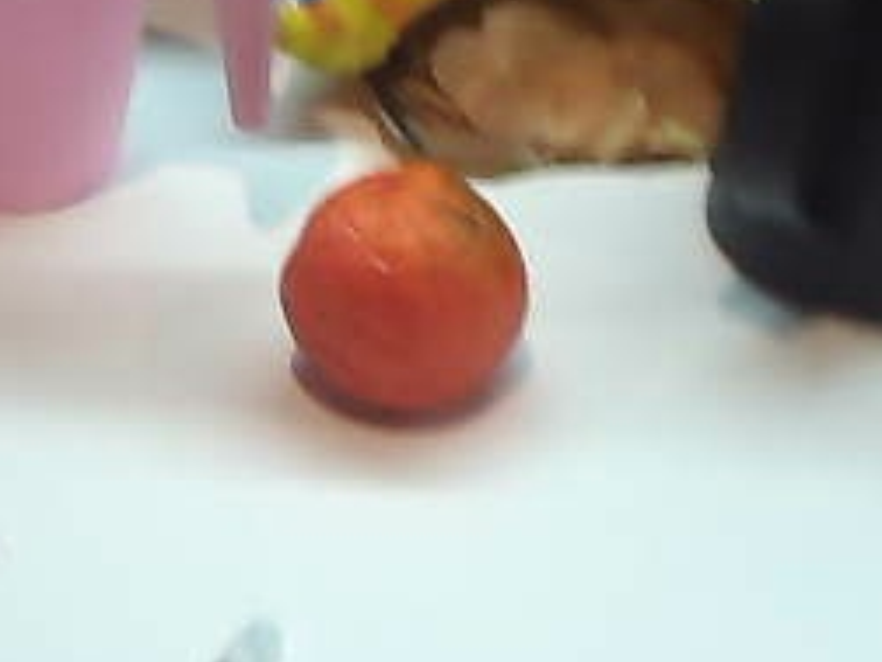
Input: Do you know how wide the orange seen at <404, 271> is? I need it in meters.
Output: 0.070
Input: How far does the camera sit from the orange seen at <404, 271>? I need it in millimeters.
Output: 450
